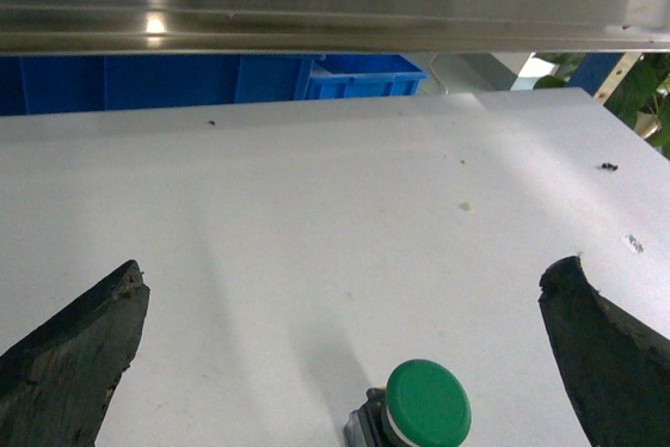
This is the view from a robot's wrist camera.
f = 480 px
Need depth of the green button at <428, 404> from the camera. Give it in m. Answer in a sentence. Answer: The image puts the green button at <428, 404> at a depth of 0.195 metres.
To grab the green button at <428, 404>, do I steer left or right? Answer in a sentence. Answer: The lateral correction needed for the green button at <428, 404> is to the right.
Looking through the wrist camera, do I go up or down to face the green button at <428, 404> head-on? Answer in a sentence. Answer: As shown by the wrist cam, the gripper reaches the green button at <428, 404> in aim by moving down.
